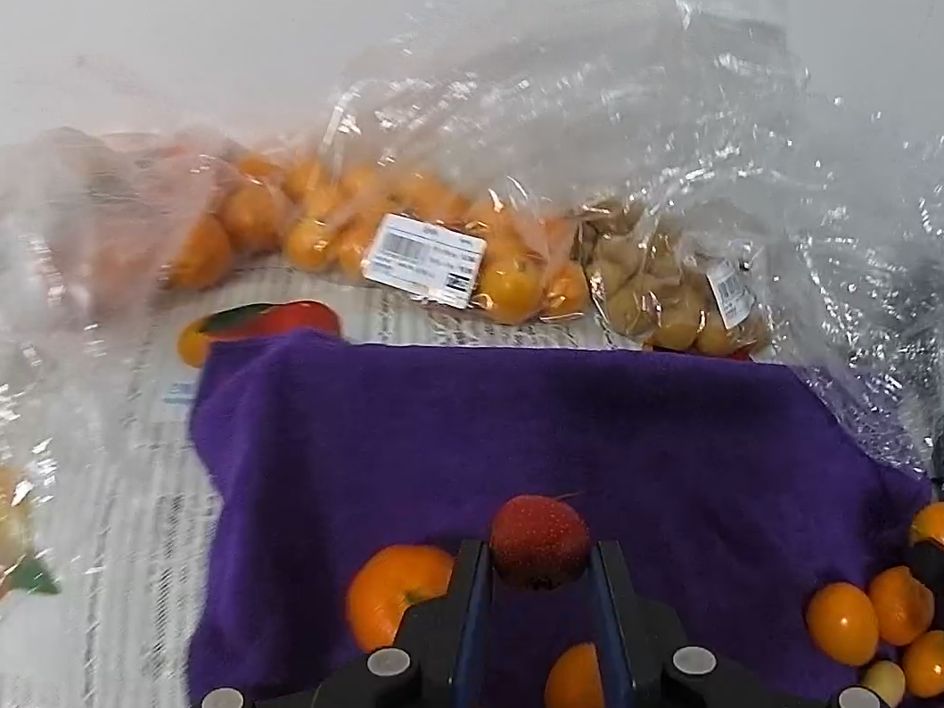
**Question:** What depth would a depth sensor at the camera report for the purple towel at x=732, y=489 in cm? Number only.
**Answer:** 25.4

**Question:** The small red fruit at x=538, y=541 width in cm? Number only.
**Answer:** 2.2

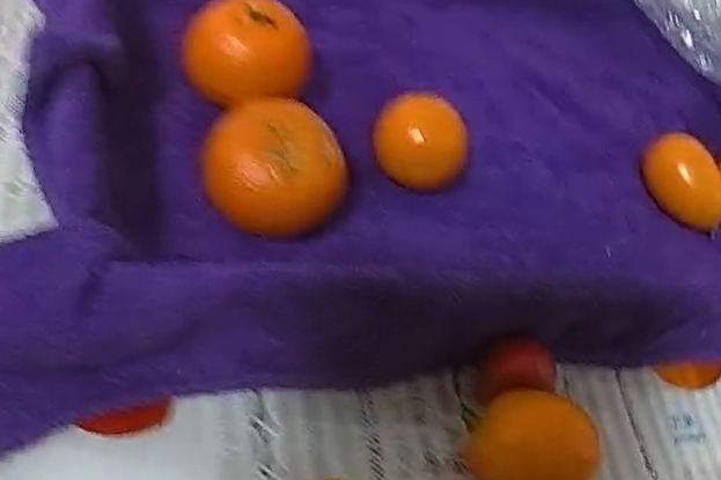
**Question:** What depth would a depth sensor at the camera report for the orange at x=274, y=172 in cm? Number only.
**Answer:** 18.9

**Question:** The orange at x=274, y=172 width in cm? Number only.
**Answer:** 4.0

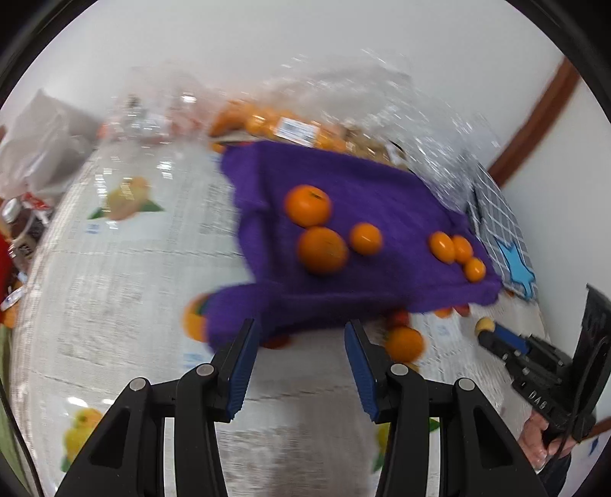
**Question:** What depth would a depth sensor at the camera report for the purple towel at x=387, y=197 in cm? Number only.
**Answer:** 31.8

